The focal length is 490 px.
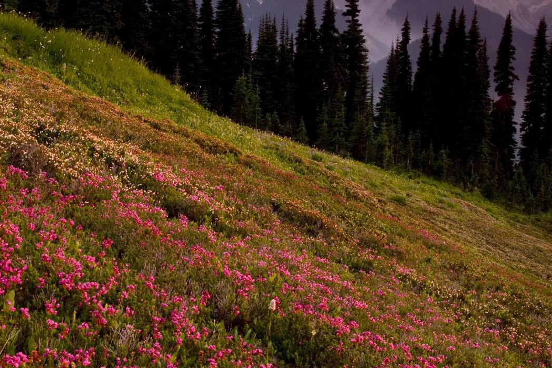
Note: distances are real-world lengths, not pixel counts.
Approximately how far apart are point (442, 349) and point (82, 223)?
5510 mm

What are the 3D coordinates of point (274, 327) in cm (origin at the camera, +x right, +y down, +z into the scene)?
(-2, 176, 635)

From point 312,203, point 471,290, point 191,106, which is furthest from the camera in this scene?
point 191,106

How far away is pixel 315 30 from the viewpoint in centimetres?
7677

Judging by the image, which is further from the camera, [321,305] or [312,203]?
[312,203]

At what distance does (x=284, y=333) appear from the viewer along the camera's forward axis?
631 cm

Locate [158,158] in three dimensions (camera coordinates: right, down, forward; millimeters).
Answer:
(-2748, -621, 11397)

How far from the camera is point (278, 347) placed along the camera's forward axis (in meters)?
6.13

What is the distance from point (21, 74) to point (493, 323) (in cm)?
1325

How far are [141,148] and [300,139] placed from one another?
156 feet

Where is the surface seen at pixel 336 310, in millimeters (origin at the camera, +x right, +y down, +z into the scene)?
(854, 1758, 7191)

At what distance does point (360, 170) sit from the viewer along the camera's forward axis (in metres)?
29.6

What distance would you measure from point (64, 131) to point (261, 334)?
633 centimetres

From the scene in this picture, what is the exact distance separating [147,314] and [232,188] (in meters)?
6.43

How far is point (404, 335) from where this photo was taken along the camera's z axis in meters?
7.34

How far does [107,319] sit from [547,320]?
10.2m

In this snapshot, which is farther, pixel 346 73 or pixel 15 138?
pixel 346 73

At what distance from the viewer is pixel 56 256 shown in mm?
5561

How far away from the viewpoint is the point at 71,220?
6638 mm

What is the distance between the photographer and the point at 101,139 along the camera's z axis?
10353mm

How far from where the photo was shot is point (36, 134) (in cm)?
948

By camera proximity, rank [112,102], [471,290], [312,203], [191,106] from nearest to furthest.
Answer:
[471,290]
[312,203]
[112,102]
[191,106]

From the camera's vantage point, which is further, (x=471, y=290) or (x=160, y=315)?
(x=471, y=290)
